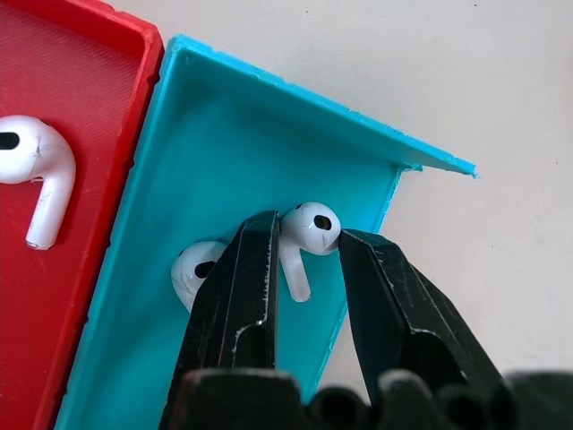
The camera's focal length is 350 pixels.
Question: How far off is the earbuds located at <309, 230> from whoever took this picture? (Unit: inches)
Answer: From the viewpoint of this photo, the earbuds located at <309, 230> is 3.7 in away.

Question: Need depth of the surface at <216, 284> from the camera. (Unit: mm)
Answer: The camera sees the surface at <216, 284> at a depth of 67 mm.

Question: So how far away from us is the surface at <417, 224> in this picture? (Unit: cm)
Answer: Looking through the camera, the surface at <417, 224> is about 13.2 cm away.

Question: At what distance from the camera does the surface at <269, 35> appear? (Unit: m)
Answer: The z-distance from the camera to the surface at <269, 35> is 0.104 m.

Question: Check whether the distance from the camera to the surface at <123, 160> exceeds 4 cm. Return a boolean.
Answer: True

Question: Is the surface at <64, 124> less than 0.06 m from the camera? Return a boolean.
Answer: False

